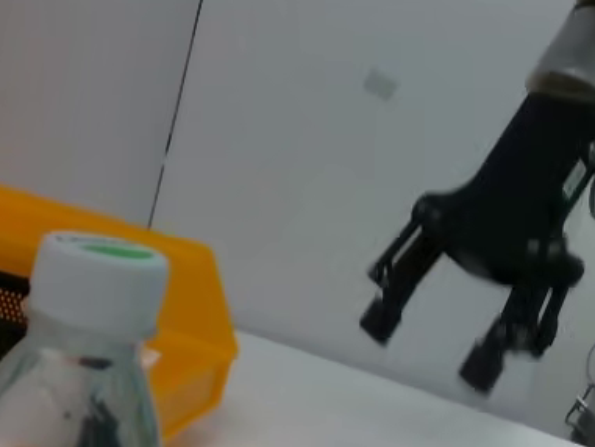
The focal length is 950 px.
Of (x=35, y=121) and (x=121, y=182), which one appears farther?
(x=121, y=182)

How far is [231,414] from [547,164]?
28.7 cm

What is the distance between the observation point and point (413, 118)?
0.880 metres

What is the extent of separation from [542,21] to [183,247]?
41.9 cm

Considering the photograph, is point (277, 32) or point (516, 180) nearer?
point (516, 180)

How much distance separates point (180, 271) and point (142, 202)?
344 mm

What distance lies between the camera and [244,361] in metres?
0.813

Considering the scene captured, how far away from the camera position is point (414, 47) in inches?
34.50

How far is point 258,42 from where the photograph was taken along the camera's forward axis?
0.921 meters

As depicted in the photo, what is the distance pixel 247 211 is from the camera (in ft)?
3.065

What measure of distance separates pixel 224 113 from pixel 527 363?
0.373 meters

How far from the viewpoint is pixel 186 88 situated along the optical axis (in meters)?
0.948

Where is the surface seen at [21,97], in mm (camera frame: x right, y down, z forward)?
(-206, -94, 717)

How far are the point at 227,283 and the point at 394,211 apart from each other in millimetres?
184

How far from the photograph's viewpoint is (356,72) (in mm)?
894

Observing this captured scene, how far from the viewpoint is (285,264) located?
92.4cm

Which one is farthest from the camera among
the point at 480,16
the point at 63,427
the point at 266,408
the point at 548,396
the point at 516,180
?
the point at 548,396

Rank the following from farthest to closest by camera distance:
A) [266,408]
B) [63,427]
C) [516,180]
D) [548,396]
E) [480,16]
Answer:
[548,396] → [480,16] → [266,408] → [516,180] → [63,427]

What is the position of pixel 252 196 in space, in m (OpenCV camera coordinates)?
(-0.044, -0.027, 0.932)

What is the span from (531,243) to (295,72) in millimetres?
433

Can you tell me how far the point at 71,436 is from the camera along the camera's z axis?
219 millimetres

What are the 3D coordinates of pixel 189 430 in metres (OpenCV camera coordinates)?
(-0.070, 0.135, 0.625)

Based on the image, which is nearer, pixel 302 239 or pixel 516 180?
pixel 516 180
